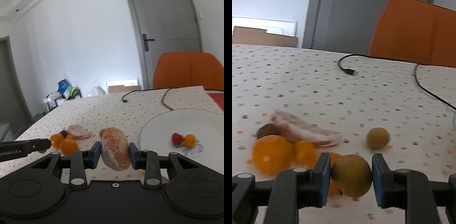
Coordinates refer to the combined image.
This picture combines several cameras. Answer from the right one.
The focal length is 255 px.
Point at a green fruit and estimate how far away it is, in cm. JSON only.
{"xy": [351, 175], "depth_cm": 12.8}
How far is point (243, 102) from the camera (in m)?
0.324
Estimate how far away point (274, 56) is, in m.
0.488
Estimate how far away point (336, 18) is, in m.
1.692
